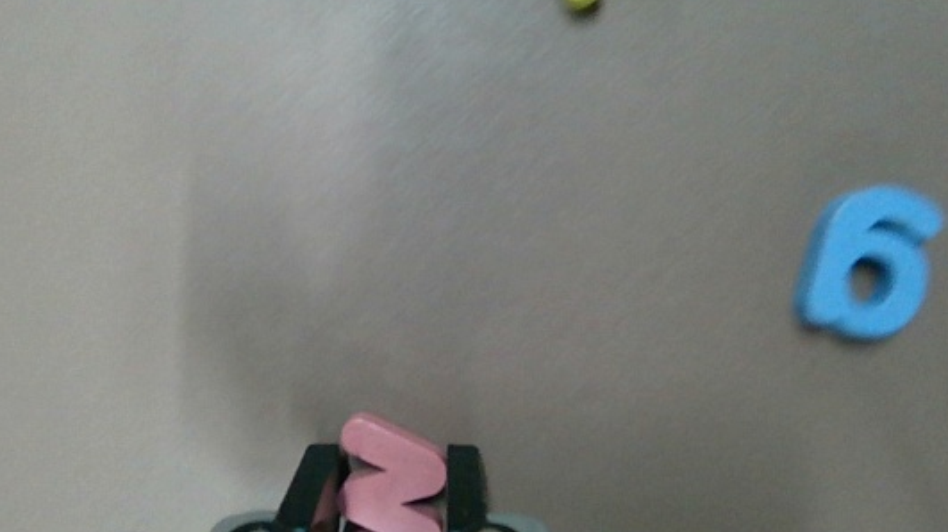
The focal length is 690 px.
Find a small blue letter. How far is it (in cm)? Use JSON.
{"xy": [879, 227], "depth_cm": 15.4}
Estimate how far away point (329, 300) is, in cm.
16.4
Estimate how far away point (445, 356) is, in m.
0.162
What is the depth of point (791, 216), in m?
0.159
